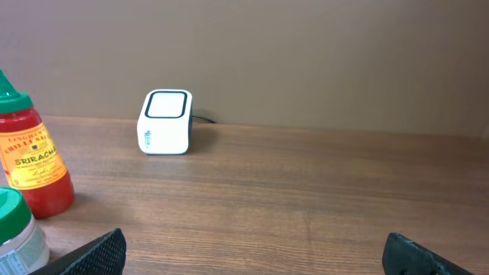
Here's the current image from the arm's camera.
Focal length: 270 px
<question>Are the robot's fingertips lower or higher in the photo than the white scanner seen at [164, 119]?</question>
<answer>In the photo, the robot's fingertips appear lower than the white scanner seen at [164, 119].</answer>
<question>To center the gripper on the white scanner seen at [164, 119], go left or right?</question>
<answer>Left, that's it.</answer>
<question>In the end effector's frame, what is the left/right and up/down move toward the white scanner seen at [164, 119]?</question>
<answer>The gripper should go 165 mm left and 83 mm down.</answer>
